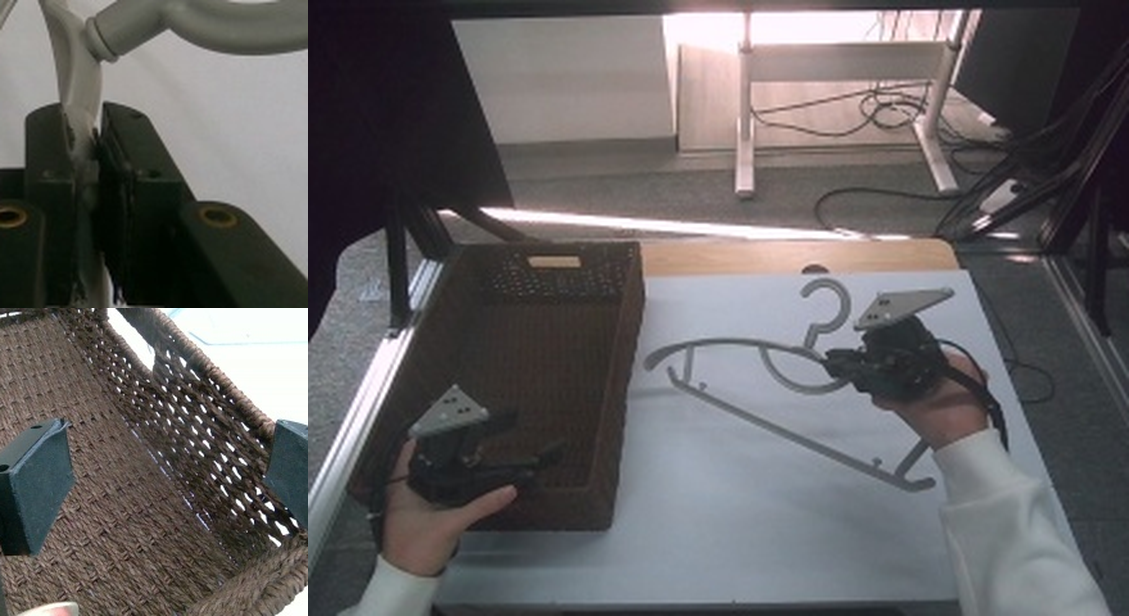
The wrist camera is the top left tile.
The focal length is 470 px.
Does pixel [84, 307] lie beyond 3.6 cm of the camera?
Yes.
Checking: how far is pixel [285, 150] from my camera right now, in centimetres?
Roughly 31.4 cm.
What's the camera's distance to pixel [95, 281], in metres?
Roughly 0.090 m.
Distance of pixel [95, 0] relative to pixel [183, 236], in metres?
Roughly 0.287 m.
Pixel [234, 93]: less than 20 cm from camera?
No.
